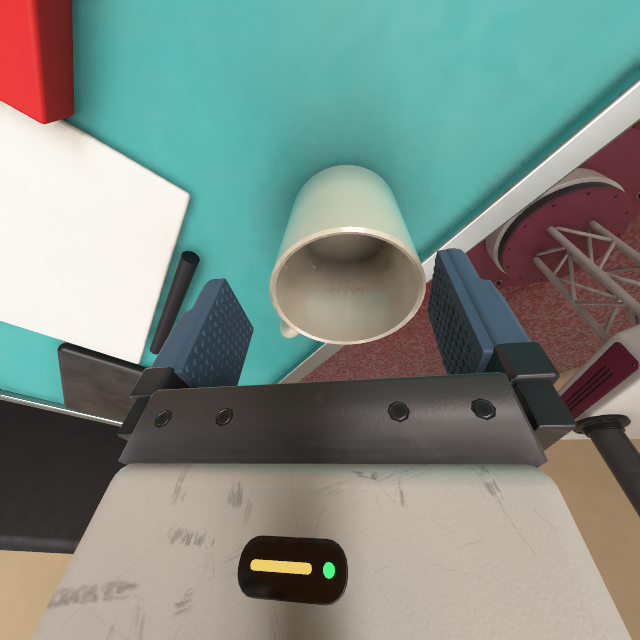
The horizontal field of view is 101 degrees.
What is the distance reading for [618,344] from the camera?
17.31 inches

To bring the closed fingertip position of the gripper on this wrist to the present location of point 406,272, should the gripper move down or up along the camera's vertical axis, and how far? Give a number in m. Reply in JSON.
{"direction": "up", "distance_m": 0.019}

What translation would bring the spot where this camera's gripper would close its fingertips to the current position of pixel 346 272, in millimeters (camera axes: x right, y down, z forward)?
(18, -30, 100)

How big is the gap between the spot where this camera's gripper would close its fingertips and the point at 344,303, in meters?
0.08

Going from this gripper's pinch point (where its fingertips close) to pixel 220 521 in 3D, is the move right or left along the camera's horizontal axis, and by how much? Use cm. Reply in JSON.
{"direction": "left", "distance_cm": 2.5}

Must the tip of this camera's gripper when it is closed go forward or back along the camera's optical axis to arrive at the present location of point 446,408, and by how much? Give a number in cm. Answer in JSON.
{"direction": "back", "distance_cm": 7.2}

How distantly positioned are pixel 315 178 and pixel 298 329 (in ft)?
0.34

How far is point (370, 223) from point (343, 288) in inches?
3.78

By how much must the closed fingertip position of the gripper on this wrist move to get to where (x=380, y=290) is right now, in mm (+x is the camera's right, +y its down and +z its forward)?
(40, -10, 67)

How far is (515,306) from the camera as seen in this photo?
123.7 cm

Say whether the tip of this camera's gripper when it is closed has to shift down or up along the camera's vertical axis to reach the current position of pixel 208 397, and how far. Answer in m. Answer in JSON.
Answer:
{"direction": "down", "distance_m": 0.033}

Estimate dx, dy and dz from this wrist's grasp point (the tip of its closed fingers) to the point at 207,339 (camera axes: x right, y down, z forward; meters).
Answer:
(-0.051, 0.020, -0.024)

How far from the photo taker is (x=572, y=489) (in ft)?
4.51

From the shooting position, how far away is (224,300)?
0.12 meters

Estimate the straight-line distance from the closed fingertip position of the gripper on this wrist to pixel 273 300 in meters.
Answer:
0.04

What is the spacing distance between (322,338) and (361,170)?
0.382 feet

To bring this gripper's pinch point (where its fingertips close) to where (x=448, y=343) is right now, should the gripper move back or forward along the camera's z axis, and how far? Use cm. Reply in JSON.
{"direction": "back", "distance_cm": 2.8}

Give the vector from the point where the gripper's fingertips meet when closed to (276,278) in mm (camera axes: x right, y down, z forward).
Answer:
(-29, -11, 12)

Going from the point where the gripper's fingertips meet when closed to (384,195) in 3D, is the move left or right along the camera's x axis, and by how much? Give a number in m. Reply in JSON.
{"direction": "right", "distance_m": 0.034}

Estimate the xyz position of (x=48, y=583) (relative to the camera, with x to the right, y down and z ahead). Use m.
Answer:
(-1.334, 1.294, 1.290)
